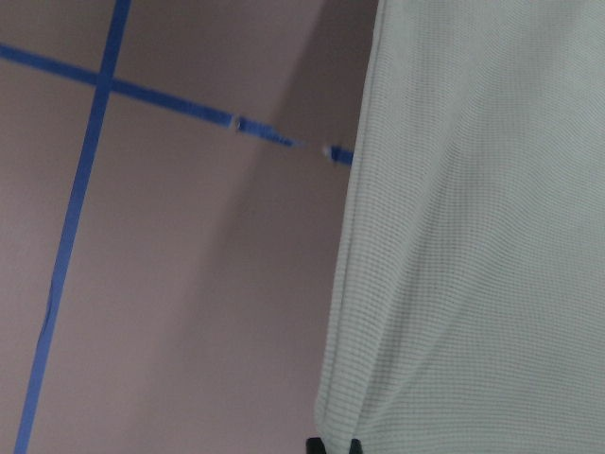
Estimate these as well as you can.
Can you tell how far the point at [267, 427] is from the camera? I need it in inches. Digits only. 13.8
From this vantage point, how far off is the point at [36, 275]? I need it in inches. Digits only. 12.8
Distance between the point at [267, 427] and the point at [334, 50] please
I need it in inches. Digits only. 11.4
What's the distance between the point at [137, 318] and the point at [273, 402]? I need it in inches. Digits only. 4.9
